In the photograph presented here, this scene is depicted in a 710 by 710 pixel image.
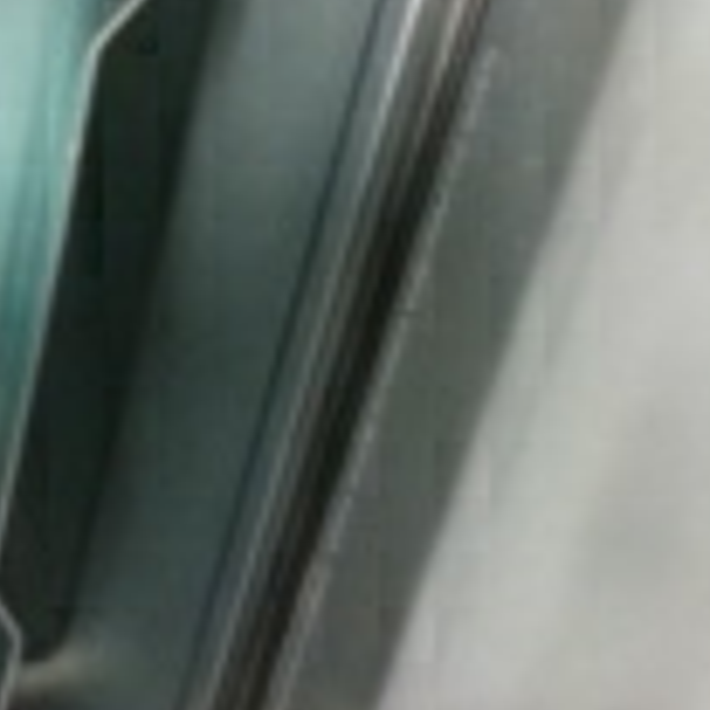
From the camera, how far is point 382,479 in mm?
236

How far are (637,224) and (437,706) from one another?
4.60 inches

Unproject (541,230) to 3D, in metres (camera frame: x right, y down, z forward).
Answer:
(0.038, -0.025, 0.212)

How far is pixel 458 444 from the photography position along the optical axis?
226mm

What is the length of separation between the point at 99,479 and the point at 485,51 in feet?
0.418

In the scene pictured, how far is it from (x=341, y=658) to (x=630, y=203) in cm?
12.4

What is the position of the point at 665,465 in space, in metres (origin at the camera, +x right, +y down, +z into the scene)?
(0.062, 0.022, 0.206)

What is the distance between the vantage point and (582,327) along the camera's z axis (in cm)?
21.0

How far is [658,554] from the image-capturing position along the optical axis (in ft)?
0.686

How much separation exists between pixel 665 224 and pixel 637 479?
0.167 feet

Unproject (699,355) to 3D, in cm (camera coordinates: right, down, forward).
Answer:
(6.6, 0.0, 20.0)

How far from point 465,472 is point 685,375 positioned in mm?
52

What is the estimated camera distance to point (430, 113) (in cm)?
20.3

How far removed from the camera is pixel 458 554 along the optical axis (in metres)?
0.229

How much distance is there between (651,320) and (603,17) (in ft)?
0.191

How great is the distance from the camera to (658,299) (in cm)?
20.3

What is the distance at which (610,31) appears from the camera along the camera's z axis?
0.201 m

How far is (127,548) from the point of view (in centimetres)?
24.6
